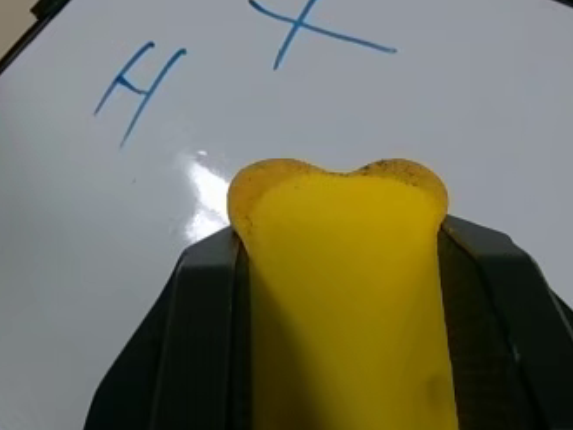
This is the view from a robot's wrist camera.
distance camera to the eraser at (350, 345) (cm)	9.0
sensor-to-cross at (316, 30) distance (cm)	22.0
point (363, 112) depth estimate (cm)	20.5
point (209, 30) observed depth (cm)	22.9
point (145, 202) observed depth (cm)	21.0
